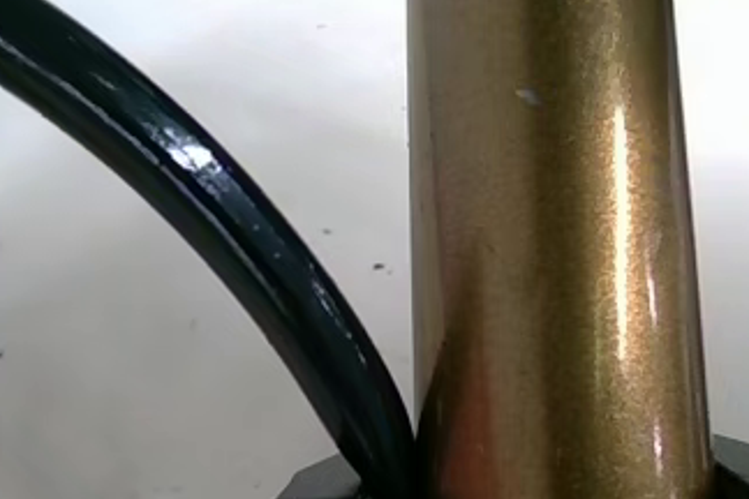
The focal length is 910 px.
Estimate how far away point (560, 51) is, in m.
0.08
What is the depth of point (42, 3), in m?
0.07
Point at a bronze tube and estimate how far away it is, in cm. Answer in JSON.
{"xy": [562, 403], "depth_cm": 7.5}
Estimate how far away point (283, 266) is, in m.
0.08
